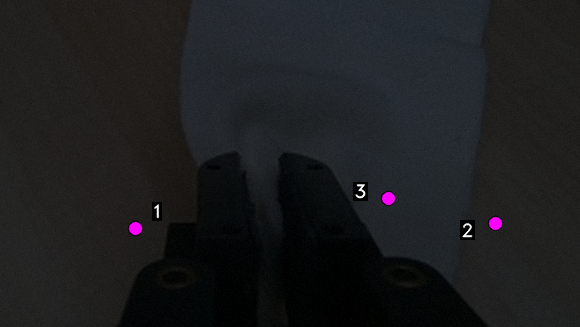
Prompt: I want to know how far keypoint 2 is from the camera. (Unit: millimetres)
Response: The camera is 137 millimeters from keypoint 2.

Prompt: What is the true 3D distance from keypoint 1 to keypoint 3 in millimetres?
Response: Just about 62 millimeters.

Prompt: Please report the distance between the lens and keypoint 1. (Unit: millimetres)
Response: Keypoint 1 sits about 123 millimeters away.

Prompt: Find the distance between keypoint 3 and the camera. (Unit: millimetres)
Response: It's about 107 millimeters away.

